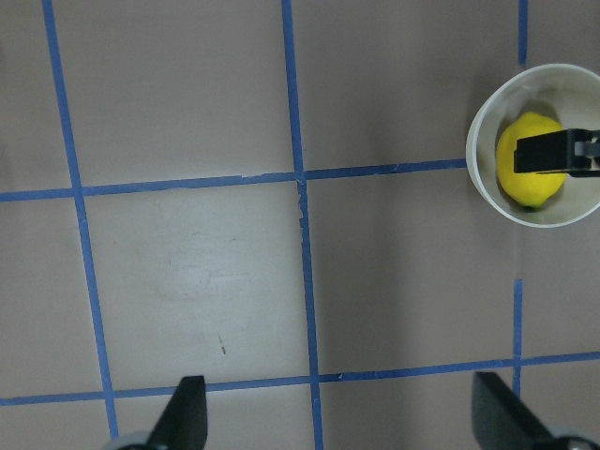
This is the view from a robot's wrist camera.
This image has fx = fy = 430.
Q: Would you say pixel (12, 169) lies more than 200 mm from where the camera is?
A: yes
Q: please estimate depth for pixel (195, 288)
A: 488 mm
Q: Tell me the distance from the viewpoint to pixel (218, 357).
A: 502 mm
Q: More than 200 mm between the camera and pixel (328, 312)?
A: yes
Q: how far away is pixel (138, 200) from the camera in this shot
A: 469 mm
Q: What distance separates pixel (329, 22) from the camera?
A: 444 mm
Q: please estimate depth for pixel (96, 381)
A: 503 mm
